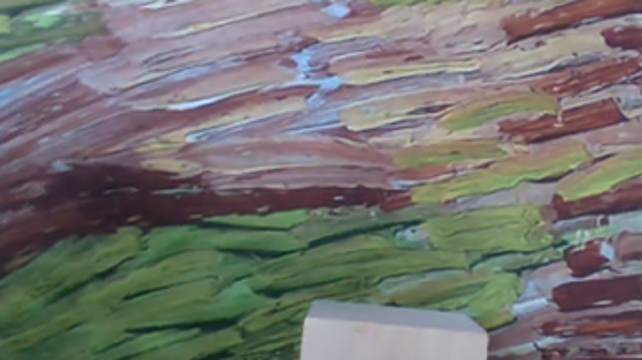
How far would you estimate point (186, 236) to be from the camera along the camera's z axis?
335 mm

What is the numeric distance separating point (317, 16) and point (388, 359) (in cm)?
13.6

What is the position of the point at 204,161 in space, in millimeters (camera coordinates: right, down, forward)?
(-44, -7, 336)

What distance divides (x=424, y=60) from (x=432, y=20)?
1.6cm

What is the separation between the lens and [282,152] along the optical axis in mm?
334

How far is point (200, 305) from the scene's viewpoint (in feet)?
1.095

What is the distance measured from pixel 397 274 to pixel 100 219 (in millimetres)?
115

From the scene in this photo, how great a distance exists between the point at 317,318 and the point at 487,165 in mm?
97

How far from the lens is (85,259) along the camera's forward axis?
1.107 feet

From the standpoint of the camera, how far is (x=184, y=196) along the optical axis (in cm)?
33.6

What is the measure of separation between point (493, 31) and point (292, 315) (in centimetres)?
13.4

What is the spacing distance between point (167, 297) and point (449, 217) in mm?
111

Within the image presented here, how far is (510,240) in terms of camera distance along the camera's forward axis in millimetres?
327

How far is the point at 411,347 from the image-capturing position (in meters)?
0.275

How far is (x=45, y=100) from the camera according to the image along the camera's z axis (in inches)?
13.41

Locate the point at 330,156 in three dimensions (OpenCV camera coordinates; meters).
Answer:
(0.004, -0.009, 0.333)

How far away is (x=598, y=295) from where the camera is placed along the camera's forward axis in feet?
1.064

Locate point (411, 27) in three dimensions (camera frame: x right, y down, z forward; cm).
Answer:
(3.5, -5.9, 33.2)
